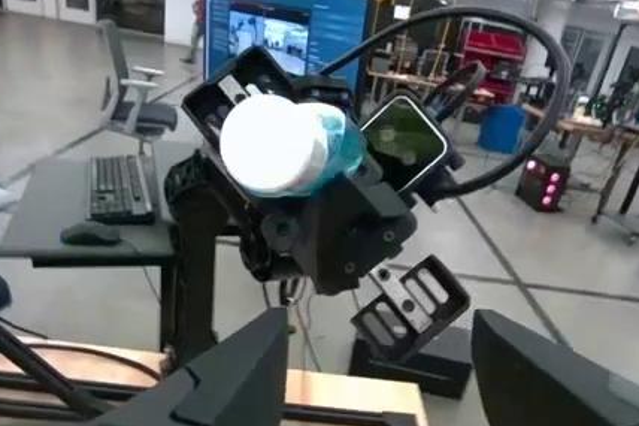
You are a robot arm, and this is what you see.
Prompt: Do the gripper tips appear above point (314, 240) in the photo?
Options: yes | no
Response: no

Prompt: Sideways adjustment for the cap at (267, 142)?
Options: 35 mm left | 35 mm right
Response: 35 mm left

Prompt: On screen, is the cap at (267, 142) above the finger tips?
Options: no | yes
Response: yes

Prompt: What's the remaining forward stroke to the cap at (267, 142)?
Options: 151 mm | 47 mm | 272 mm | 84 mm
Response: 84 mm

